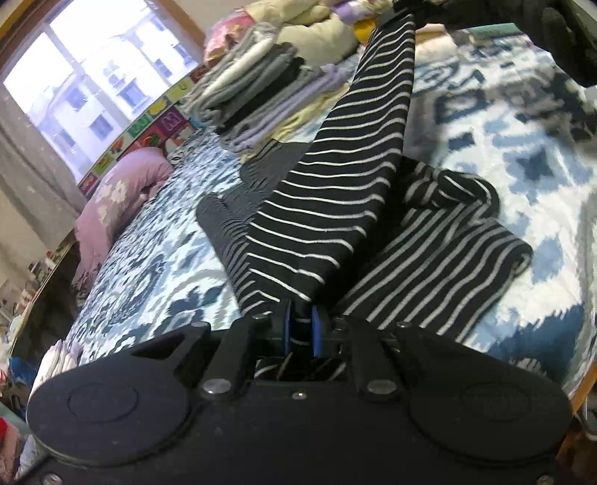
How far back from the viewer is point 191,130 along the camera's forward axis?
1582mm

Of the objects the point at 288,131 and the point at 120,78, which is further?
the point at 120,78

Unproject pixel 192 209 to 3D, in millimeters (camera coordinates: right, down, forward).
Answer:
(-215, -61, 527)

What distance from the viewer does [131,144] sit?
1.432 m

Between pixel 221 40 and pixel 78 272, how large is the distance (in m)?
1.493

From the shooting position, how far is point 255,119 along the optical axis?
1.559 ft

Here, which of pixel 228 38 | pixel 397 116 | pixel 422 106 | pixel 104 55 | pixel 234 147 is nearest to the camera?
pixel 397 116

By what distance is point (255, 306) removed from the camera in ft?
0.607

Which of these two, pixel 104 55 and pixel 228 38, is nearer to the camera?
pixel 228 38

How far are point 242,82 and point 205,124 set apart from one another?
0.103 meters

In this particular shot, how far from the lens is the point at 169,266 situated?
39.5 cm

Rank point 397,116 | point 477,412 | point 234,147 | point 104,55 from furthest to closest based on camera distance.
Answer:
point 104,55 > point 234,147 > point 397,116 > point 477,412

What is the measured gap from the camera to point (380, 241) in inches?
6.96

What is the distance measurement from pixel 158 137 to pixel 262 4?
1.165 meters

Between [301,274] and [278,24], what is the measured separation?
0.865 metres

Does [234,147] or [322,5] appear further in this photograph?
[322,5]

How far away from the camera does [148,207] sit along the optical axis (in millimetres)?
1036

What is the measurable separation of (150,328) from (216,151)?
0.756 meters

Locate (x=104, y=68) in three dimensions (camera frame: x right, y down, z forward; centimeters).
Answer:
(-126.8, -111.6, 120.4)

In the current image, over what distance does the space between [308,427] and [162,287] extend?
1.203 feet

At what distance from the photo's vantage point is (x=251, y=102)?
1.571 feet

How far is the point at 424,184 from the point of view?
0.558 ft

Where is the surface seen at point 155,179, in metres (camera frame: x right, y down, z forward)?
(-0.668, -0.281, 1.146)
